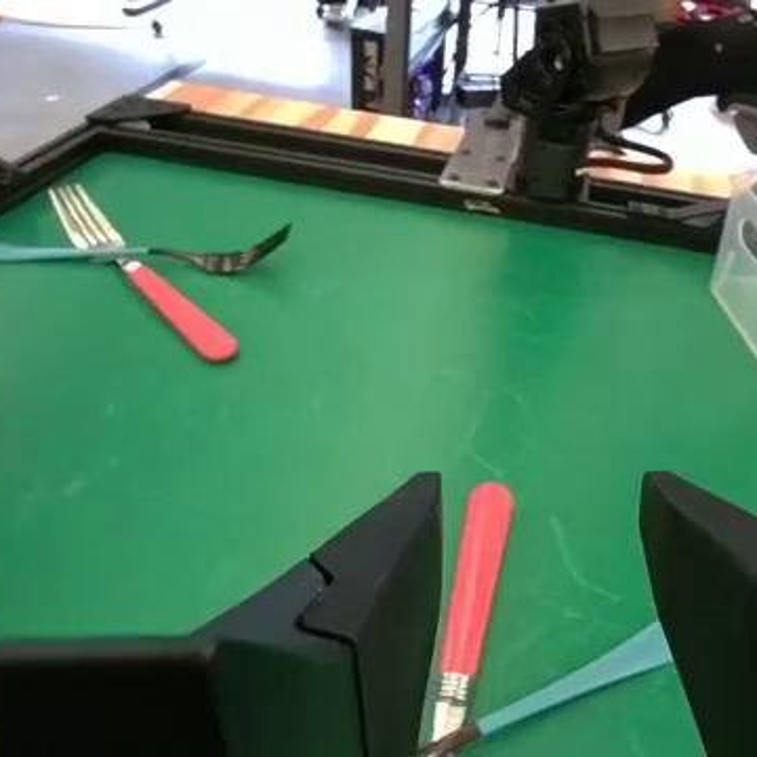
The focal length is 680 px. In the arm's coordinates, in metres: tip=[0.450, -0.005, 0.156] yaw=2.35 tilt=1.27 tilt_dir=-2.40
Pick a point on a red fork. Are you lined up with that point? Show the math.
Red fork: at (469, 596)
Where the gripper would land if it went straight down: below the picture
Gap right in the picture ≈ 0.002 m
Gap up in the picture ≈ 0.083 m
Picture right, in the arm's axes = (cos(yaw), sin(yaw)) = (cos(2.35), sin(2.35)) = (-0.703, 0.711)
Picture up, in the arm's axes = (-sin(yaw), cos(yaw)) = (-0.711, -0.703)
Move = gap right · picture right + gap up · picture up = 0.002 · (-0.703, 0.711) + 0.083 · (-0.711, -0.703) = (-0.060, -0.057) m
Goal = tip + move = (0.450, -0.005) + (-0.060, -0.057) = (0.390, -0.062) m
Distance to move = √((-0.060)² + (-0.057)²) = 0.083 m
Lined up (within 0.02 m)? 0.083 ≥ 0.02, so no
